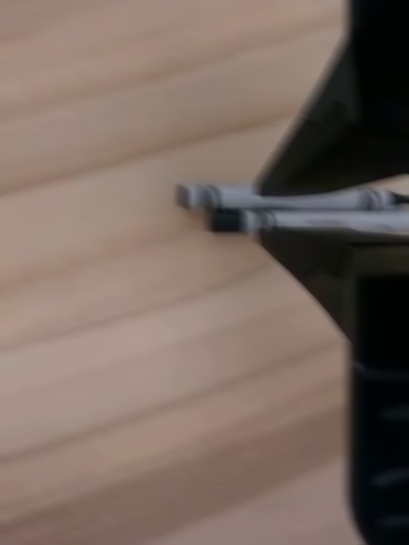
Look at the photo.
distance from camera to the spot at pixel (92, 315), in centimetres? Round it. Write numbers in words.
Fourteen centimetres
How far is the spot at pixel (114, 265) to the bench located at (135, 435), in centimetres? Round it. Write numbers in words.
Seven centimetres
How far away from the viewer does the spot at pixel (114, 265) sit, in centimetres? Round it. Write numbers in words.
Fourteen centimetres
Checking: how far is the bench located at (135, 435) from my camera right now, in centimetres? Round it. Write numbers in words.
Fifteen centimetres
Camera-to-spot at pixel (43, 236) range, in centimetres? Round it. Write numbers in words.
Fourteen centimetres
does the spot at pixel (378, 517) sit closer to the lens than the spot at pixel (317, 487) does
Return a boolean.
True
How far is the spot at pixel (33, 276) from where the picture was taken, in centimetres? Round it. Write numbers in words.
Fourteen centimetres
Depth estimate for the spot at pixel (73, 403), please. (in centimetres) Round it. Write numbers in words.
Fifteen centimetres
